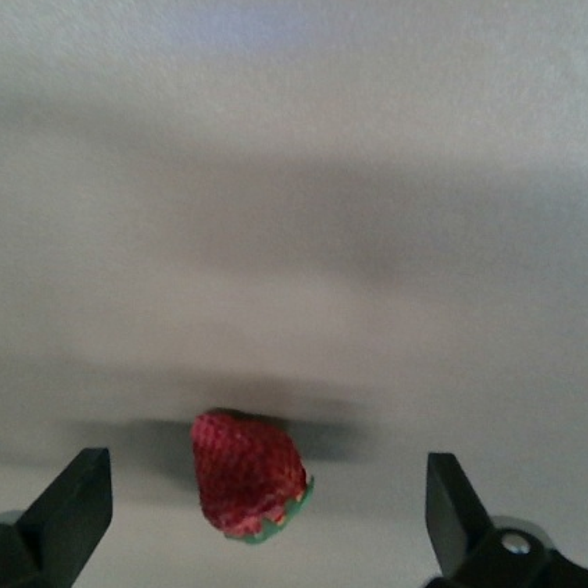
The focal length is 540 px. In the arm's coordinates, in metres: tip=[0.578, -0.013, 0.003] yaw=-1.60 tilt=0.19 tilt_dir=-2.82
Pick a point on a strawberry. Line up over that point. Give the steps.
Strawberry: at (255, 487)
Spot straight below the gripper: (273, 463)
Error right in the picture ≈ -0.005 m
Error up in the picture ≈ 0.005 m, ignoring height (the point only appears below the landing spot because of the viewpoint)
Picture right, in the arm's axes = (cos(yaw), sin(yaw)) = (cos(-1.60), sin(-1.60)) = (-0.029, -1.000)
Picture up, in the arm's axes = (-sin(yaw), cos(yaw)) = (1.000, -0.029)
Move = error right × picture right + error up × picture up = -0.005 × (-0.029, -1.000) + 0.005 × (1.000, -0.029) = (0.005, 0.005) m
Target = tip + move = (0.578, -0.013) + (0.005, 0.005) = (0.583, -0.008) m
Distance to move = √(0.005² + 0.005²) = 0.007 m
Lined up before moving (within 0.02 m)? 0.007 < 0.02, so yes
